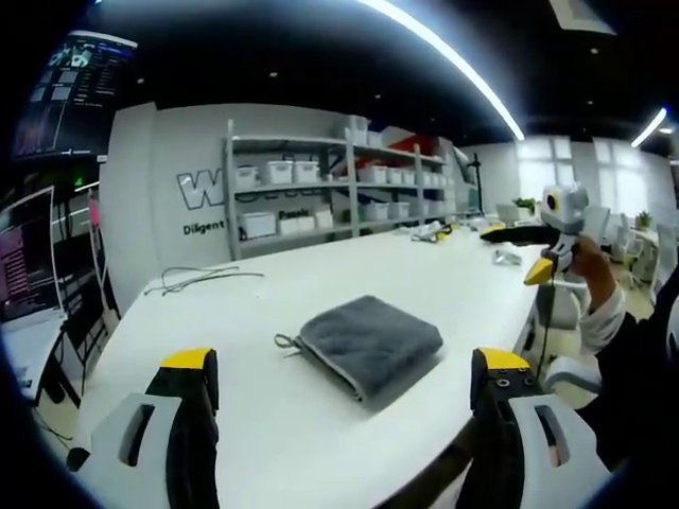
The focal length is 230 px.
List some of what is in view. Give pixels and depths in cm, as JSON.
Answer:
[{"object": "white worktop", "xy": [318, 445], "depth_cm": 18.1}, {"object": "grey towel", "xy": [369, 344], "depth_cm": 29.0}]

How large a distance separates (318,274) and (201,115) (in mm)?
2851

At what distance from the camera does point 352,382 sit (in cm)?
23.6

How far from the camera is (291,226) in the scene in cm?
274.1

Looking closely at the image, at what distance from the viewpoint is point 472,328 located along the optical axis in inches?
14.82

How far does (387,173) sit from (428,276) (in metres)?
2.89

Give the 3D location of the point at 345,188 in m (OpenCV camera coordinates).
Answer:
(0.036, -1.014, 3.386)

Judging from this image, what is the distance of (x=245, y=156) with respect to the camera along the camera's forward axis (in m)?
2.52

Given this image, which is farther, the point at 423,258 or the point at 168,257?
the point at 168,257

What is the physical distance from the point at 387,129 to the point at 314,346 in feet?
14.92

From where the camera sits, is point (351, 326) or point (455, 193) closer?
point (351, 326)

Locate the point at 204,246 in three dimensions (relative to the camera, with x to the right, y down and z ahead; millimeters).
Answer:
(-1704, -93, 2405)

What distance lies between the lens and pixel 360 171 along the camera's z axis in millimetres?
3289

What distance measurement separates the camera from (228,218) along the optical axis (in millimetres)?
2539

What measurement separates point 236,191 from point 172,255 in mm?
1165

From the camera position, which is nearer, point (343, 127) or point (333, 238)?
point (343, 127)

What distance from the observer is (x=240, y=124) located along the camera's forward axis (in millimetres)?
2428

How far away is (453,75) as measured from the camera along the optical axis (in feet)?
7.06
